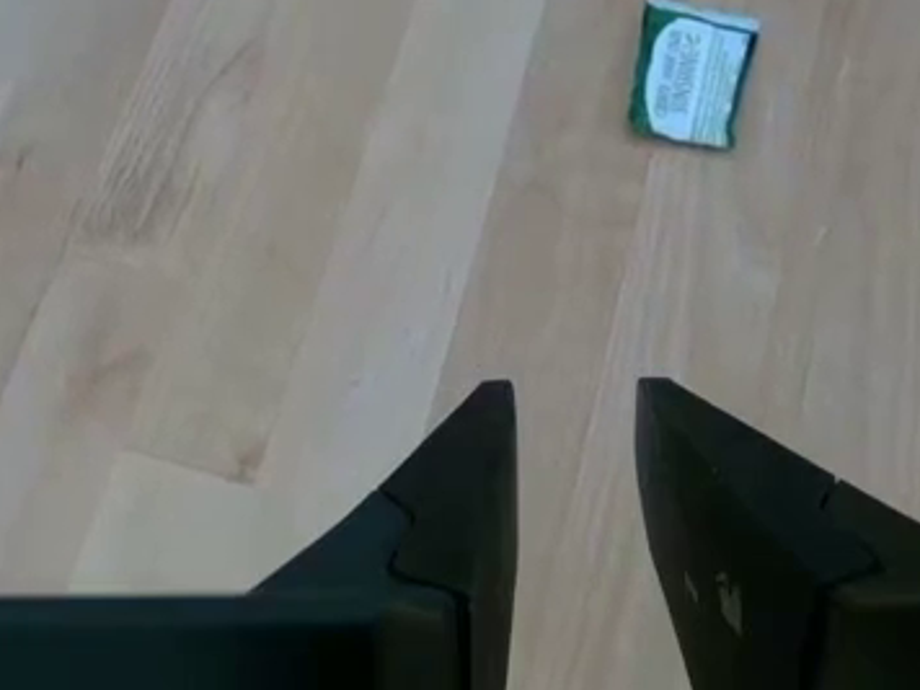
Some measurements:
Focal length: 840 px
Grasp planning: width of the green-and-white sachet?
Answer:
36 millimeters.
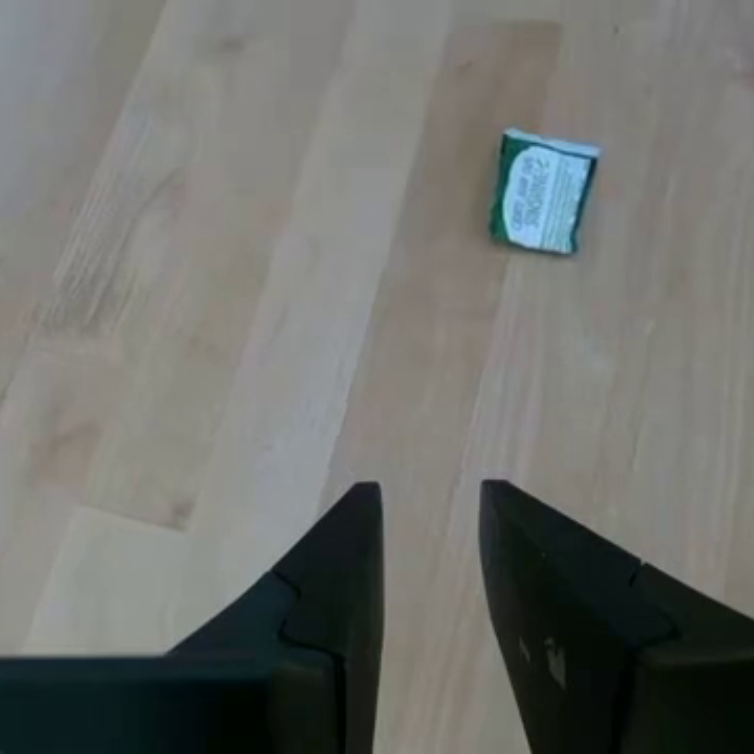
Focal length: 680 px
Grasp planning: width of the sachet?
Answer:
35 millimeters.
